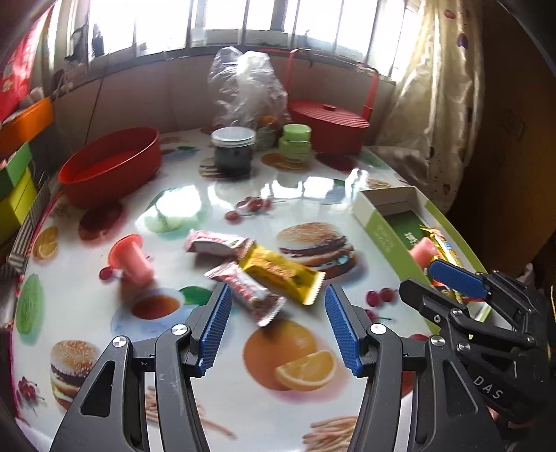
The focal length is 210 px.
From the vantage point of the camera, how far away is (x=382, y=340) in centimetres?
6.7

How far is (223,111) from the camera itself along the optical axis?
37.0 cm

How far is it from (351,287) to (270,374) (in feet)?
0.405

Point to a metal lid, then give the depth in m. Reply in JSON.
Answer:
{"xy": [232, 136], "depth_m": 0.306}

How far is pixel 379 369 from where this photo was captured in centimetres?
5.3

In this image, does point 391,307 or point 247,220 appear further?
point 247,220

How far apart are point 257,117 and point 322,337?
391mm

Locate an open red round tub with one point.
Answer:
(111, 165)

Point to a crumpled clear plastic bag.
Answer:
[245,85]

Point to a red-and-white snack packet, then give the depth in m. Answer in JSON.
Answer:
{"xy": [248, 290], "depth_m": 0.181}

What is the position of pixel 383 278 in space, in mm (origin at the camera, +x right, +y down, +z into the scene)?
(126, 53, 225)

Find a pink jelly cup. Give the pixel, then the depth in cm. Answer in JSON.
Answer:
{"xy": [131, 259], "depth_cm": 17.1}

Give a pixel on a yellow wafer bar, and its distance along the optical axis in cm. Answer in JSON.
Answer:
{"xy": [283, 275], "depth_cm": 19.5}

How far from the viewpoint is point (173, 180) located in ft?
1.010

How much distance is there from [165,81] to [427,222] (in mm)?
646

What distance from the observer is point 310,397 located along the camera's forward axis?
0.136 meters

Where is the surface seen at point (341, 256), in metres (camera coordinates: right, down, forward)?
(0.077, 0.027, 0.241)

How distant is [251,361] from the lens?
0.154 metres

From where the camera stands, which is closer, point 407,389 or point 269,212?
point 407,389

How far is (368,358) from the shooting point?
0.063 meters

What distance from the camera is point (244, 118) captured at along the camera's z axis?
14.31 inches

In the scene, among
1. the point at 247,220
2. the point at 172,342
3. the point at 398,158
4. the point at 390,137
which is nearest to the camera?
the point at 172,342

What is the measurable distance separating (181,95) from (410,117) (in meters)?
0.761
